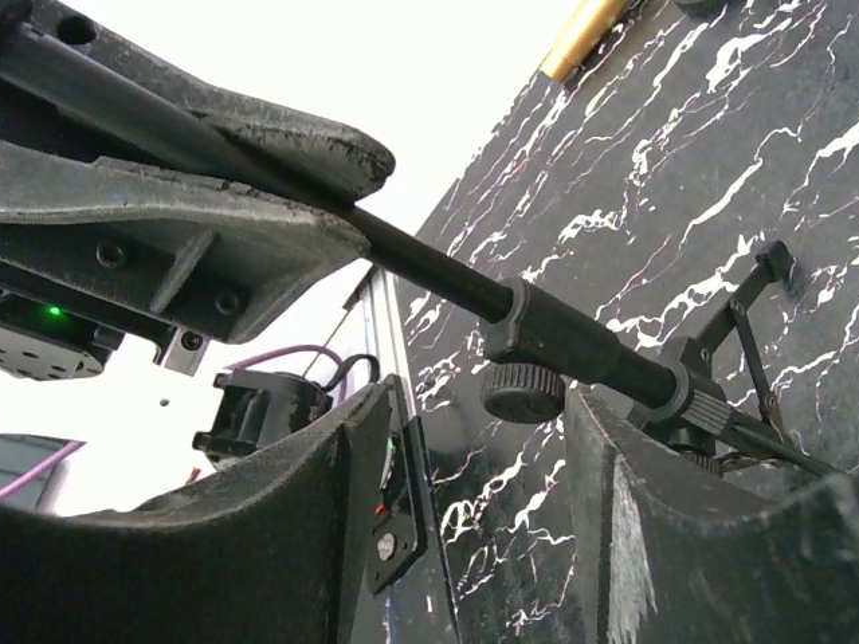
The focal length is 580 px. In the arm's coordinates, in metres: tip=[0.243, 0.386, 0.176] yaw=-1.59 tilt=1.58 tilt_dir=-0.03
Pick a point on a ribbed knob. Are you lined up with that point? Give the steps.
Ribbed knob: at (521, 388)
Going straight down, the gripper lands at: (497, 407)
Gap right in the image ≈ 0.008 m
Gap up in the image ≈ 0.002 m
Image right, in the arm's axes = (cos(yaw), sin(yaw)) = (cos(-1.59), sin(-1.59)) = (-0.019, -1.000)
Image up, in the arm's axes = (-sin(yaw), cos(yaw)) = (1.000, -0.019)
Move = gap right × image right + gap up × image up = 0.008 × (-0.019, -1.000) + 0.002 × (1.000, -0.019) = (0.002, -0.008) m
New position = tip + move = (0.243, 0.386) + (0.002, -0.008) = (0.245, 0.378) m
Length of the move = √(0.002² + (-0.008)²) = 0.008 m
Lined up (within 0.02 m)? 0.008 < 0.02, so yes
